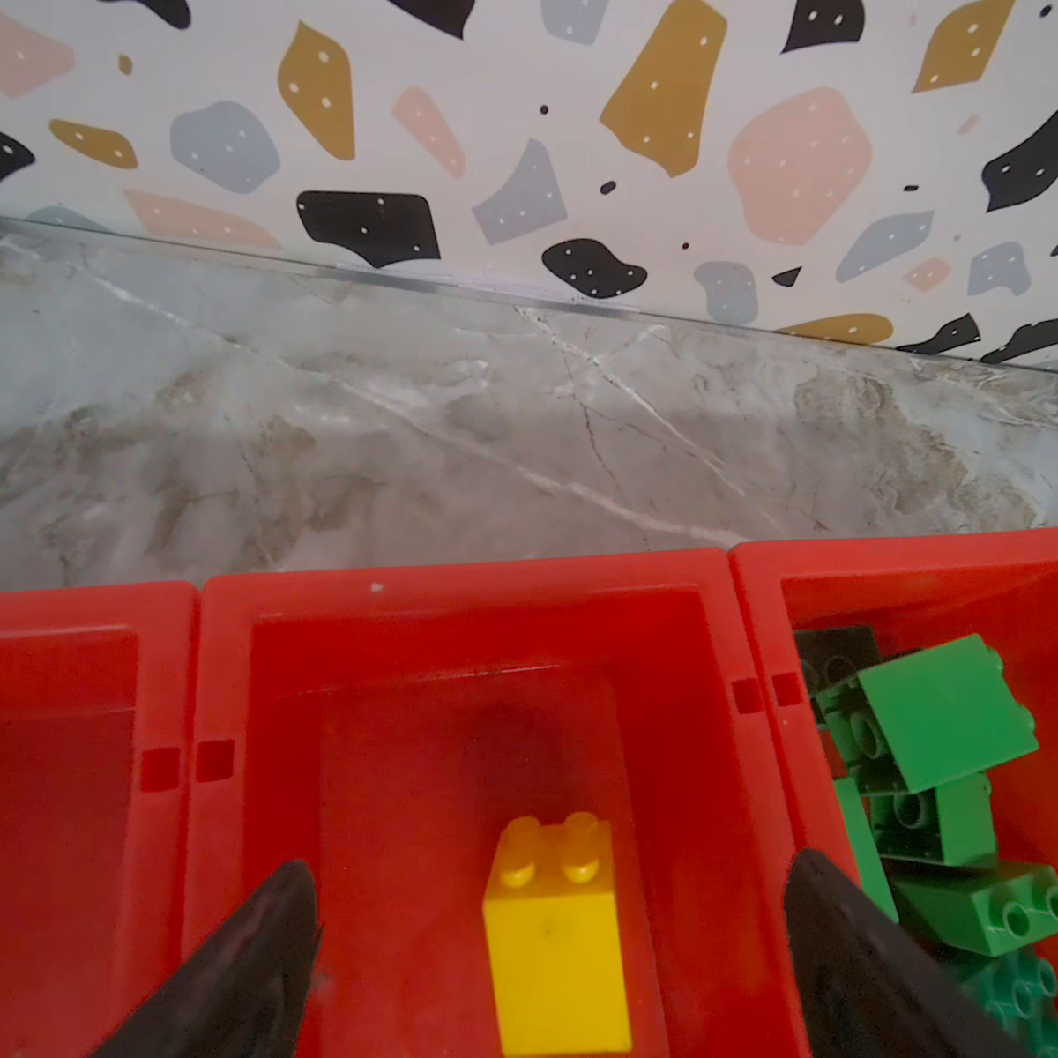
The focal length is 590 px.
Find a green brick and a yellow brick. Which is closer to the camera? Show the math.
Green brick: pixel (926, 718), depth ≈ 16.2 cm
Yellow brick: pixel (550, 901), depth ≈ 14.2 cm
Compare the depths: 14.2 < 16.2
Closer: yellow brick
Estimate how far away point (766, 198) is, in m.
0.248
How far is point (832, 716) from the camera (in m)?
0.186
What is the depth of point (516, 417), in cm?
24.1
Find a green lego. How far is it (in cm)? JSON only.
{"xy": [991, 912], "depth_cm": 16.9}
